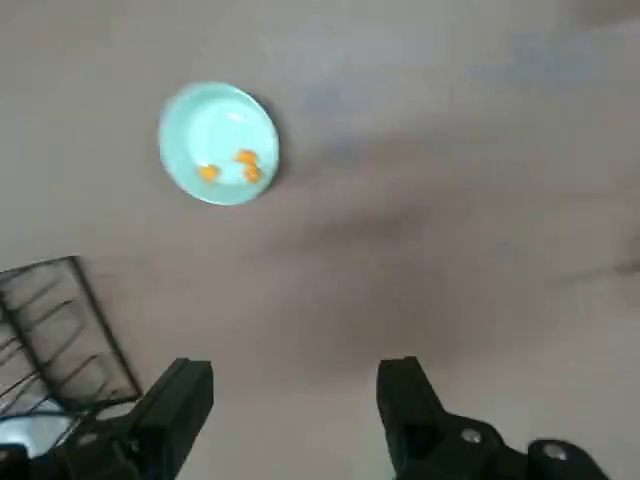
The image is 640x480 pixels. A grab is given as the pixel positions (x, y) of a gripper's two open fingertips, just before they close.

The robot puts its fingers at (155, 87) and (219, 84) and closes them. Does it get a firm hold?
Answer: No

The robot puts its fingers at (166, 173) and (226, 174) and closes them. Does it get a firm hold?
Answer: Yes

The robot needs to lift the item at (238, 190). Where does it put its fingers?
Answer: [[200, 77], [215, 116]]

